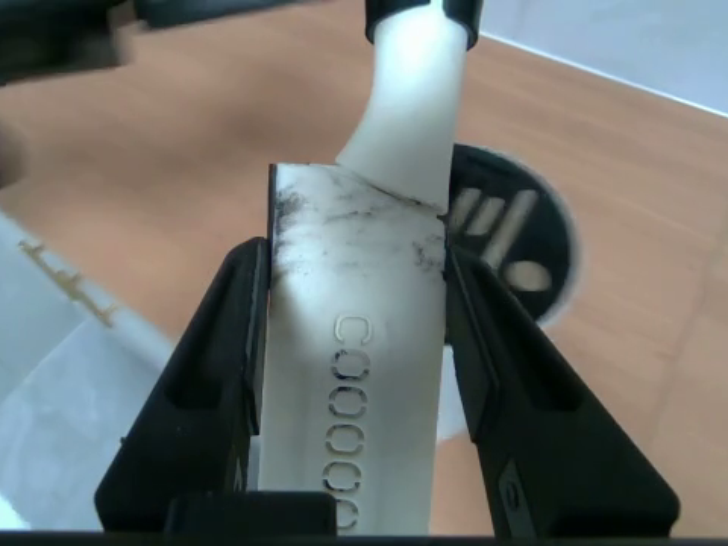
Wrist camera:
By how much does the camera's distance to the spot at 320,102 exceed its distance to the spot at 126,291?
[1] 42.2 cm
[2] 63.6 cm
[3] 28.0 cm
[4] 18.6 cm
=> [4] 18.6 cm
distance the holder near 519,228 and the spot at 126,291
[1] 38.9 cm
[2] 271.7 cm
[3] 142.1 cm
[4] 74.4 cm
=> [1] 38.9 cm
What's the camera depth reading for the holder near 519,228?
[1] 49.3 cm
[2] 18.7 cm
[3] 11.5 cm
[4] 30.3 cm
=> [4] 30.3 cm
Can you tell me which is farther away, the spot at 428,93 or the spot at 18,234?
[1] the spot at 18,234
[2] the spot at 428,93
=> [1] the spot at 18,234
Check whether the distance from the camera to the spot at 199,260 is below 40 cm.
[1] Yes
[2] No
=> [2] No
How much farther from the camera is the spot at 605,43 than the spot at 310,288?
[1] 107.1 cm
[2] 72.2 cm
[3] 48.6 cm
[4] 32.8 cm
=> [3] 48.6 cm
